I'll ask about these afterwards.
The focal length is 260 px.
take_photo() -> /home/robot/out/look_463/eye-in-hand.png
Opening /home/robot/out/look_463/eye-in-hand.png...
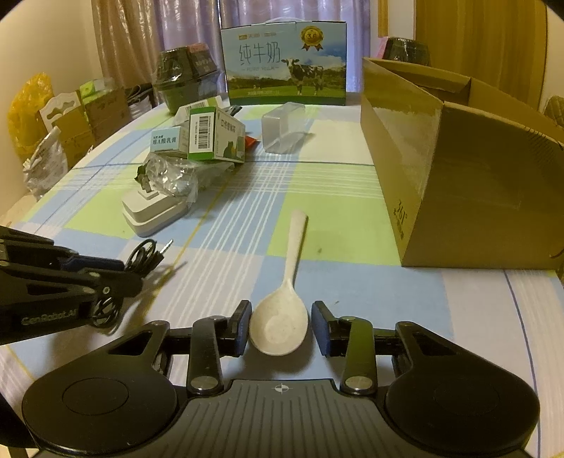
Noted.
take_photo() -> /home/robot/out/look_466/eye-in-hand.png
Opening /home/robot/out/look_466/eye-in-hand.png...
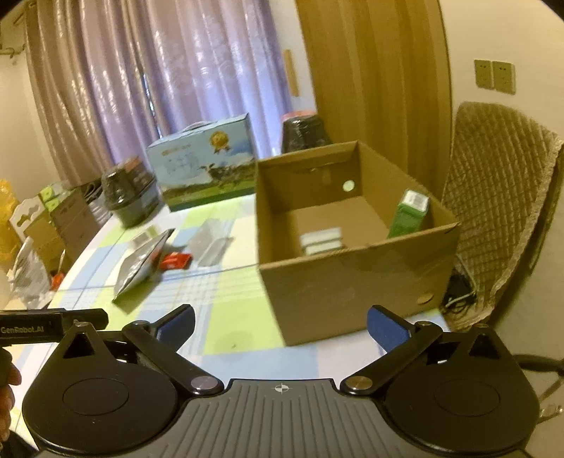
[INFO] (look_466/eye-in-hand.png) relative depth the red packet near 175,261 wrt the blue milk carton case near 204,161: -14.3 cm
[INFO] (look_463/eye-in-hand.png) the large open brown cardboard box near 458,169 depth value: 13.0 cm
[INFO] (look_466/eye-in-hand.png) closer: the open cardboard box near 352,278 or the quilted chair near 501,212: the open cardboard box
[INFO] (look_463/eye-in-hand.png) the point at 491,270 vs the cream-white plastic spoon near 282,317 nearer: the cream-white plastic spoon near 282,317
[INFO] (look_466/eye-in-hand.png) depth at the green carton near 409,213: 25.2 cm
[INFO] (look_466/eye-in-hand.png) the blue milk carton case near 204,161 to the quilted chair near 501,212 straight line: 78.9 cm
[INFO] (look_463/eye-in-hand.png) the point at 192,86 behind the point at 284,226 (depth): 27.3 cm
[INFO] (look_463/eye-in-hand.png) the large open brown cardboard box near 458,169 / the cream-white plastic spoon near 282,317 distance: 13.8 cm
